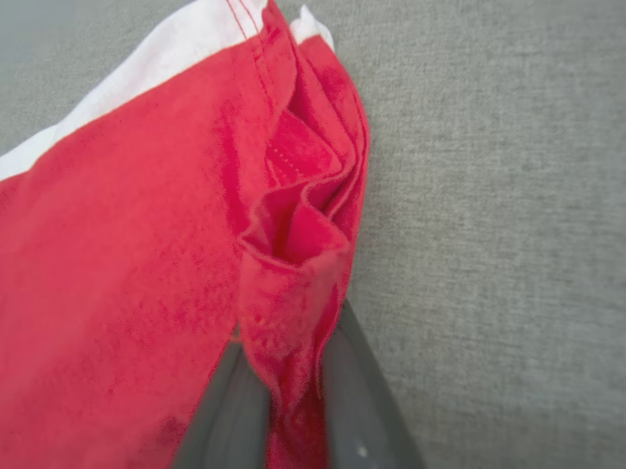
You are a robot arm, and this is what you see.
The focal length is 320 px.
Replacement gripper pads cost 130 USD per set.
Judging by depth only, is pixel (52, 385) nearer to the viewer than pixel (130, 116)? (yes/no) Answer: Yes.
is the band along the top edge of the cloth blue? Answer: No, the band along the top edge is white.
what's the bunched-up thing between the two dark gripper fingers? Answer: It's a piece of folded fabric, possibly part of a garment.
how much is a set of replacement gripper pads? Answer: A set of replacement gripper pads costs 130 USD.
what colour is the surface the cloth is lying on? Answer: The surface is grey.
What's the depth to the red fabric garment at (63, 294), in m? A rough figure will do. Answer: 0.12
